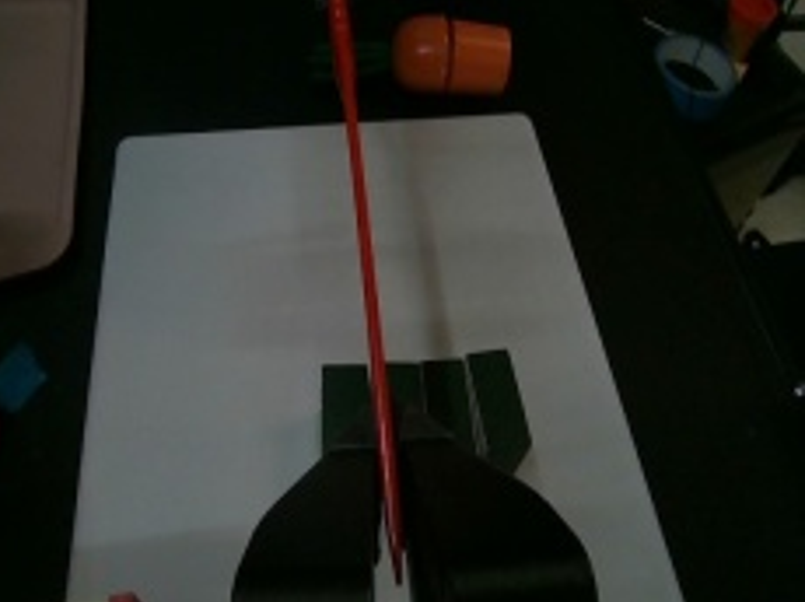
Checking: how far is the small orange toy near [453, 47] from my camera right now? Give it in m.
about 0.34 m
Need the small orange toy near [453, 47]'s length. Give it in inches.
about 3 in
